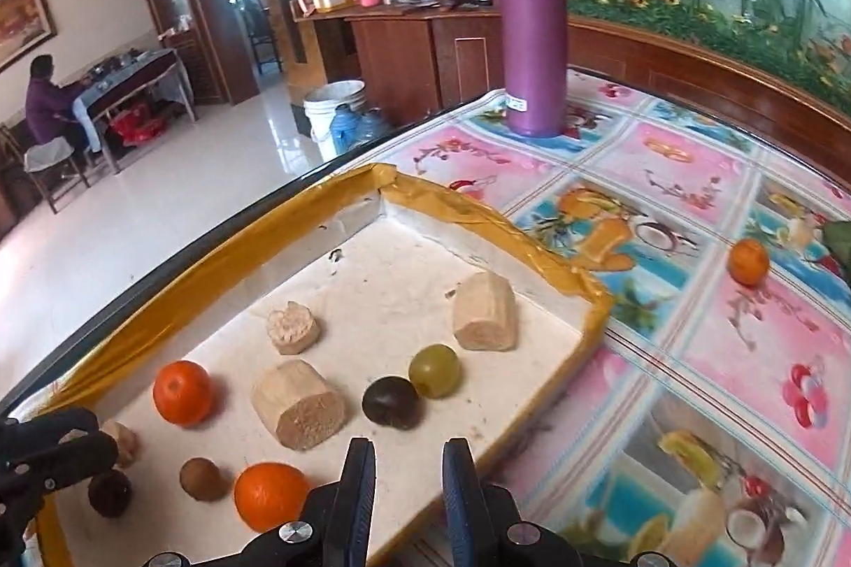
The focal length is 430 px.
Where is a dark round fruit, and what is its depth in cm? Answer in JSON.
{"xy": [392, 401], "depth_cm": 19.3}
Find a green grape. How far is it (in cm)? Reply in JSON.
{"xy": [435, 369], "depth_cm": 19.9}
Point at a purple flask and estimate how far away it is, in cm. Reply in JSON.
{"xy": [528, 101], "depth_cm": 35.0}
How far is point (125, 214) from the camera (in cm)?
215.8
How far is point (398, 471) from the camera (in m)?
0.19
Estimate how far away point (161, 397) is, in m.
0.20
